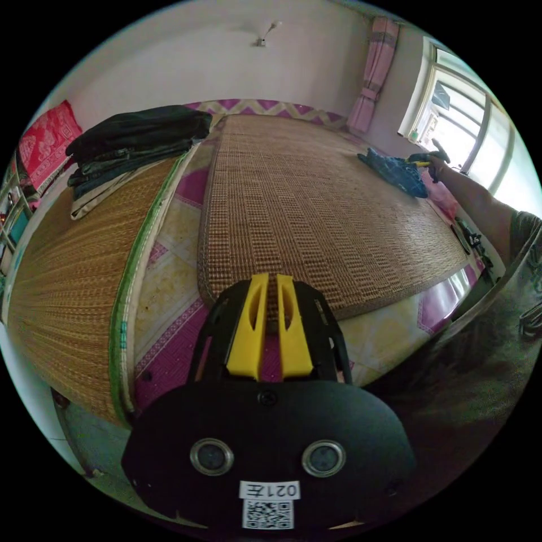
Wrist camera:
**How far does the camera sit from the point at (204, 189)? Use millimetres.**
290

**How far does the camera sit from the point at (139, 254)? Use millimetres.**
172

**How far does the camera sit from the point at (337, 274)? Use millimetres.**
214

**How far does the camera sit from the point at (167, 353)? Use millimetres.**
140

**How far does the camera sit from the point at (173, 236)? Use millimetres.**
224

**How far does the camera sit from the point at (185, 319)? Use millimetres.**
165

